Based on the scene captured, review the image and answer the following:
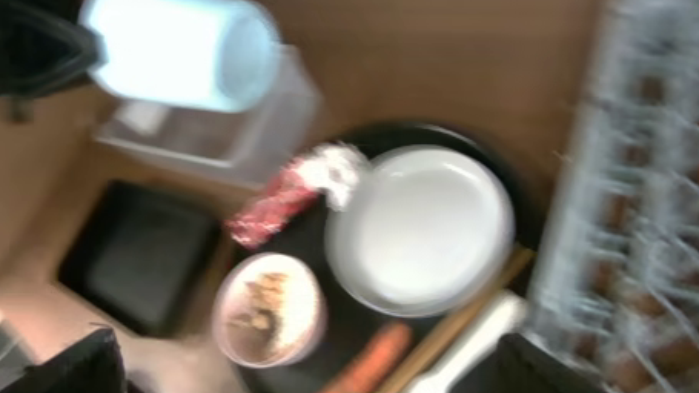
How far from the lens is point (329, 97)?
0.695m

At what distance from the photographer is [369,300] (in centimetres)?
51.9

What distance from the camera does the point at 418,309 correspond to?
0.498 metres

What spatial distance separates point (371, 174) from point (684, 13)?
1.097 feet

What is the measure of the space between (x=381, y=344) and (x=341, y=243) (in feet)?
0.423

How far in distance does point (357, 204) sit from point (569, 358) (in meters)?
0.264

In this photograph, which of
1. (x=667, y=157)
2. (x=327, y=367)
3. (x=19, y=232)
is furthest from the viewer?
(x=19, y=232)

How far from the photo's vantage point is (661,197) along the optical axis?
1.456ft

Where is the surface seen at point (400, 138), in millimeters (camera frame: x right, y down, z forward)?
(59, -69, 603)

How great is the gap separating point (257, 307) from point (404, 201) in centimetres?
20.1

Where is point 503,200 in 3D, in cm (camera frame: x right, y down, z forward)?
(15.0, 0.3, 51.0)

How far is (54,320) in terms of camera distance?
738 millimetres

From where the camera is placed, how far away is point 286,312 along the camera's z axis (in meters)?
0.534

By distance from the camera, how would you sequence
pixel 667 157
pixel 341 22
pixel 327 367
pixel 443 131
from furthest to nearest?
pixel 341 22 → pixel 443 131 → pixel 327 367 → pixel 667 157

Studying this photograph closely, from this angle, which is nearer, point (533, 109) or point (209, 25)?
point (209, 25)

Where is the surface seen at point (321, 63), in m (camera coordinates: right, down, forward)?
(-0.042, -0.198, 0.734)

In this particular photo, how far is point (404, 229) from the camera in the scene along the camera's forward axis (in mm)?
548

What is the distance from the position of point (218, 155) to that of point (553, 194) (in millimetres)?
462

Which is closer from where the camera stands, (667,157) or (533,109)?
(667,157)

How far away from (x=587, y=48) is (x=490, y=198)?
7.98 inches

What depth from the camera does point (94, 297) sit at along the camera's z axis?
715 mm

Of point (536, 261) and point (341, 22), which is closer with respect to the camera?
point (536, 261)

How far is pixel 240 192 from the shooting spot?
0.686m
